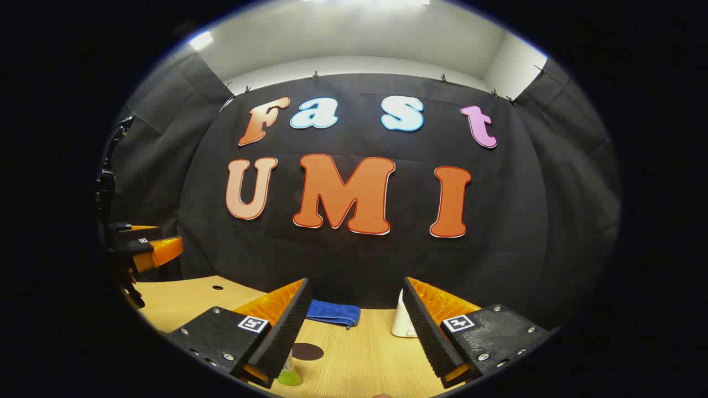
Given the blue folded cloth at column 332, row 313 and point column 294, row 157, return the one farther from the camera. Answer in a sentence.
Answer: Between the blue folded cloth at column 332, row 313 and point column 294, row 157, the one lying at greater depth is point column 294, row 157.
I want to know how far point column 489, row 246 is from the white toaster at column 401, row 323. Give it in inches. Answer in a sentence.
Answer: The real-world distance between point column 489, row 246 and the white toaster at column 401, row 323 is approximately 18.5 in.
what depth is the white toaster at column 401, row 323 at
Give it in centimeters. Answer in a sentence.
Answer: Seen from the camera, the white toaster at column 401, row 323 lies at a depth of 36.9 cm.
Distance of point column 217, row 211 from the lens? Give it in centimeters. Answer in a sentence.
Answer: Point column 217, row 211 has a depth from the camera of 64.1 cm.
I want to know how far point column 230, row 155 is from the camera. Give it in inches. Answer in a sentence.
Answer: In this image, the depth of point column 230, row 155 is roughly 27.7 in.
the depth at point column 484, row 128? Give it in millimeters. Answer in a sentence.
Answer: The camera is separated from point column 484, row 128 by 621 mm.
